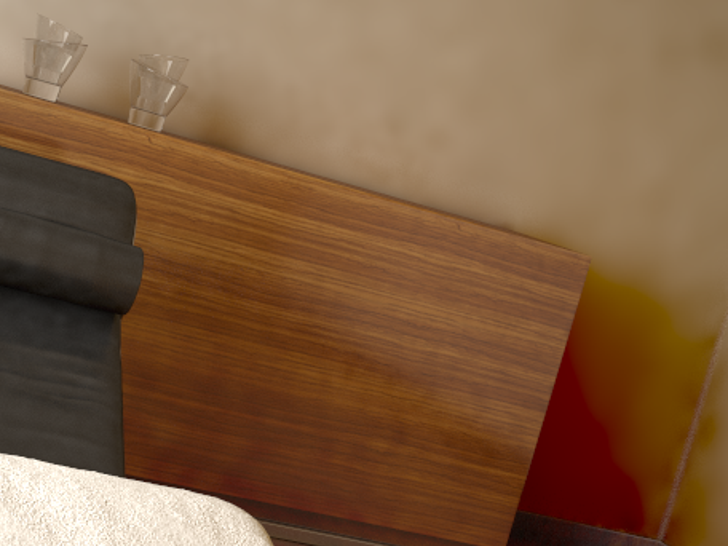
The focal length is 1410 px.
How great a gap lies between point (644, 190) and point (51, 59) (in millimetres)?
1900

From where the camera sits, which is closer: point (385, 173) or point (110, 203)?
point (110, 203)

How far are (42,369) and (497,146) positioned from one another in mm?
1982

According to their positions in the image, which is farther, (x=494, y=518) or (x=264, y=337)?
(x=494, y=518)

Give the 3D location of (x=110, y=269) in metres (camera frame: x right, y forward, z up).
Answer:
(-0.46, 2.53, 0.01)

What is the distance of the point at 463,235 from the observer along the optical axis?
3.62 metres

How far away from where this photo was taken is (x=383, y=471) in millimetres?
3654

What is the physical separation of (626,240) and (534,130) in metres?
0.46

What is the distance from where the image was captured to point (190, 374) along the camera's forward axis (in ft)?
11.2

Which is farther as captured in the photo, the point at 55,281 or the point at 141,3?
the point at 141,3

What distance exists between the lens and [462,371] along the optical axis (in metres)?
3.68

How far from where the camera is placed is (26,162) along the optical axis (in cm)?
268

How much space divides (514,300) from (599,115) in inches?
31.1

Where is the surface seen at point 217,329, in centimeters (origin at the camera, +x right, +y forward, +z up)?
(-36, 343, -14)

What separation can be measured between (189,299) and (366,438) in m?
0.60

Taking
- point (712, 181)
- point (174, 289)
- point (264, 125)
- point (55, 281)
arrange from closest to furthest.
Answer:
point (55, 281) < point (174, 289) < point (264, 125) < point (712, 181)

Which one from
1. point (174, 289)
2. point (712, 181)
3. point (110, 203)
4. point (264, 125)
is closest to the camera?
point (110, 203)

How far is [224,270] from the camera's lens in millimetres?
3405

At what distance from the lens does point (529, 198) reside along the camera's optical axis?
4.16m

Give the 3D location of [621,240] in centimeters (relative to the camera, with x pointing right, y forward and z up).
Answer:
(77, 430, 10)

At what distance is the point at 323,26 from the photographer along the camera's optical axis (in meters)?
3.84

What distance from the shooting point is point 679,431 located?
449 cm

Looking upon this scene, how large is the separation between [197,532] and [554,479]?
283 centimetres
